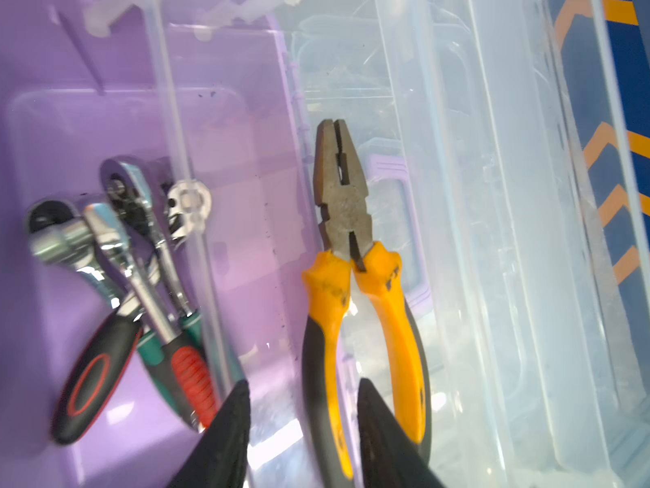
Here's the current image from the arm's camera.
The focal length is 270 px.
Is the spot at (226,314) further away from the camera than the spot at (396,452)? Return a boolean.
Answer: True
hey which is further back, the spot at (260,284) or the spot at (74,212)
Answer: The spot at (260,284) is deeper.
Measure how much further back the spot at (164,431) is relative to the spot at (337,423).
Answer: Roughly 4.8 centimetres.
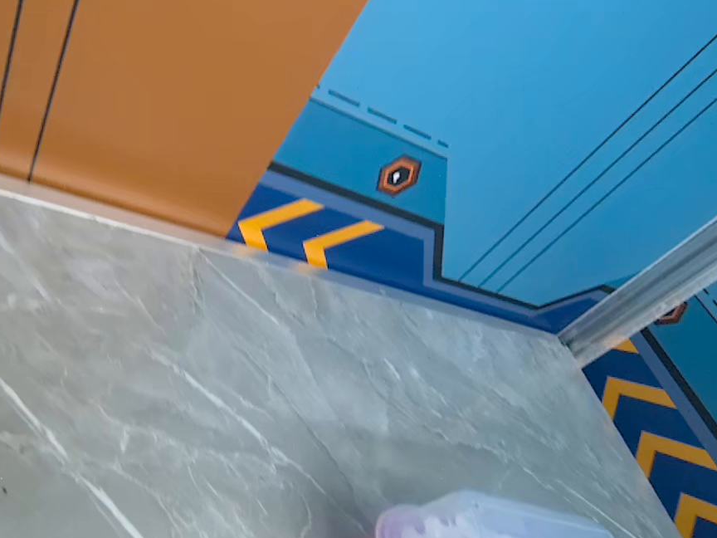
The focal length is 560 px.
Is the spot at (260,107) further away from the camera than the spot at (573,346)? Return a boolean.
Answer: False
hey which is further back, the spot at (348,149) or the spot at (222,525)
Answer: The spot at (348,149) is deeper.
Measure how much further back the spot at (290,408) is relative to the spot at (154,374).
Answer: Roughly 6.9 centimetres.
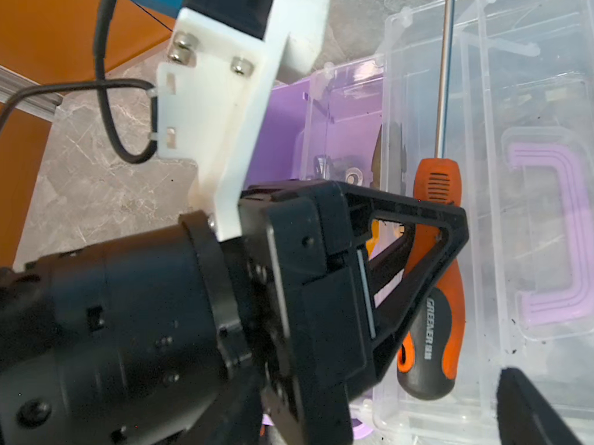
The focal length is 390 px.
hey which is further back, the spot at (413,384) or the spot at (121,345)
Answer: The spot at (413,384) is deeper.
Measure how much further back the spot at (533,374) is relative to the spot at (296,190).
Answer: Roughly 15.0 centimetres.
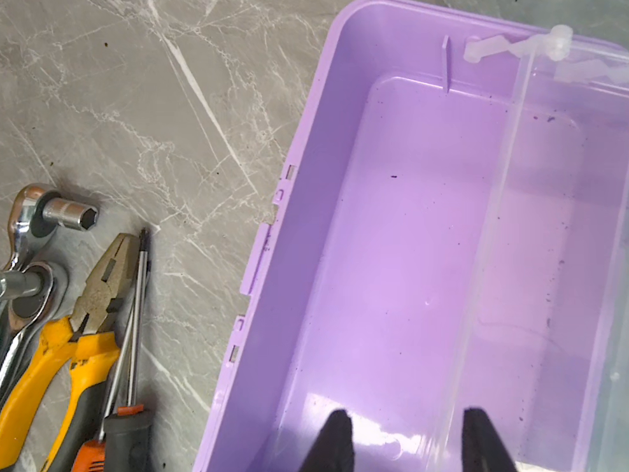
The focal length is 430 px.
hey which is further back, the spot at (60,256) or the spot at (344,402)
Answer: The spot at (60,256) is deeper.
